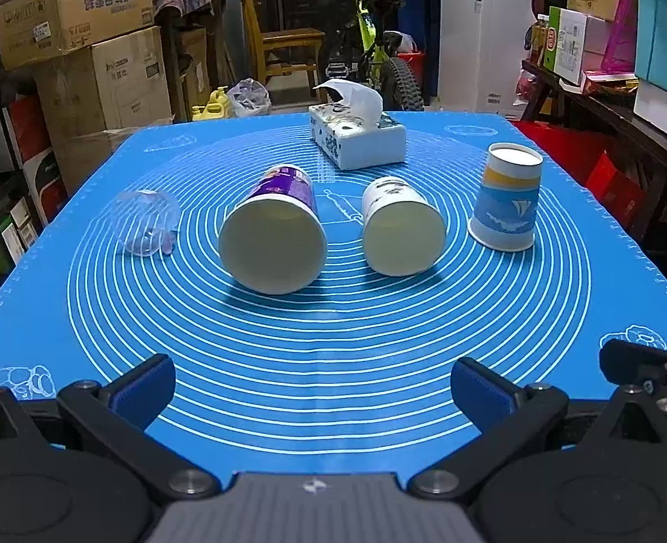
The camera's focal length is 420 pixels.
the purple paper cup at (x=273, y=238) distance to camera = 0.30 meters
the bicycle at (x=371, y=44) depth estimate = 1.18 meters
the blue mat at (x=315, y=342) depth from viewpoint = 0.29 meters
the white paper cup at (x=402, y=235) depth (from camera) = 0.32 meters
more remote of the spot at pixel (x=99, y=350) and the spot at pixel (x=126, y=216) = the spot at pixel (x=126, y=216)
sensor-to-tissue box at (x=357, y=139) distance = 0.48 meters
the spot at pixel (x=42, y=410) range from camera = 0.08 meters
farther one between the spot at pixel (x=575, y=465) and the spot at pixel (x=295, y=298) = the spot at pixel (x=295, y=298)
